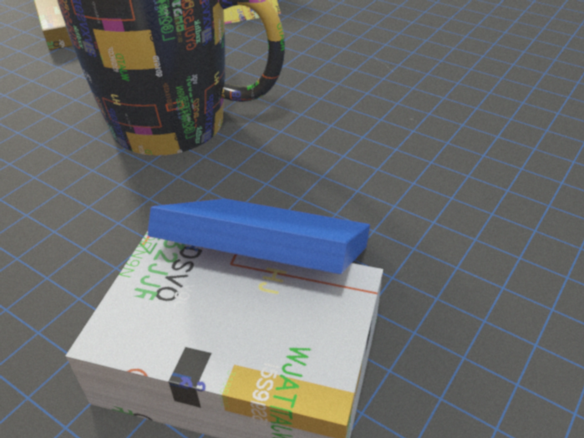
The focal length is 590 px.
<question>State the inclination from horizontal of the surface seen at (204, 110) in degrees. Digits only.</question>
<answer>82</answer>
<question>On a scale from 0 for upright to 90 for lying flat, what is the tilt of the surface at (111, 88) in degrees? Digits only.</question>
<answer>5</answer>
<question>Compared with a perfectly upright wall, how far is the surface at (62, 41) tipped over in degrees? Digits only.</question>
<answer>0</answer>
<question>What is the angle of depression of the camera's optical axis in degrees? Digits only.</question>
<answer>43</answer>
